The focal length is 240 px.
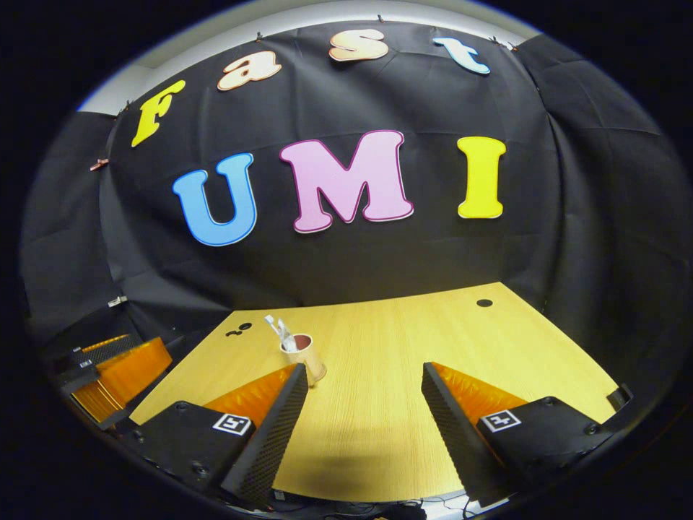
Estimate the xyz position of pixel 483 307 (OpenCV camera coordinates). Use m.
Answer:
(0.436, 0.170, 0.638)

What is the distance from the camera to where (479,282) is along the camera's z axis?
748 millimetres

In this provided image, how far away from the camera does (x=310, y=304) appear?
32.98 inches

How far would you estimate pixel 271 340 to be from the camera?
68.4 centimetres

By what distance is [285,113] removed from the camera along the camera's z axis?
1.788ft

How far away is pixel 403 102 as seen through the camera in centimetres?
52.7

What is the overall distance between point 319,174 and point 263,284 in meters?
0.48

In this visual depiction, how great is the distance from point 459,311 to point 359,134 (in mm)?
673

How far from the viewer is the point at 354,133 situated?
1.882ft

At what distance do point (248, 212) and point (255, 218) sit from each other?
0.03 meters

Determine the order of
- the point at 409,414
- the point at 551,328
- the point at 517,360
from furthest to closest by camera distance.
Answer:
the point at 551,328 → the point at 517,360 → the point at 409,414

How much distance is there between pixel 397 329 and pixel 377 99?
0.78 meters

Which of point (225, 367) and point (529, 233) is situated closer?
point (225, 367)

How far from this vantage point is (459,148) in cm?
56.9

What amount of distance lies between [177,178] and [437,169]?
2.770 ft

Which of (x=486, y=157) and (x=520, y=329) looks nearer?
(x=520, y=329)

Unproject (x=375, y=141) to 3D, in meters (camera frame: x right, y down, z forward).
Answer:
(0.079, -0.383, 0.582)

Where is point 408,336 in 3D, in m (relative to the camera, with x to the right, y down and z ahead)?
(0.169, 0.238, 0.587)

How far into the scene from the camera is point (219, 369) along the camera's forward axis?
0.54 meters

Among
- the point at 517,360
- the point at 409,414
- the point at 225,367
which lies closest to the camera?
the point at 409,414

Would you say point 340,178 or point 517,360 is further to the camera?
point 340,178

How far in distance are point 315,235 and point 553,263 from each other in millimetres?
964

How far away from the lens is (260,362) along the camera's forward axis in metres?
0.57
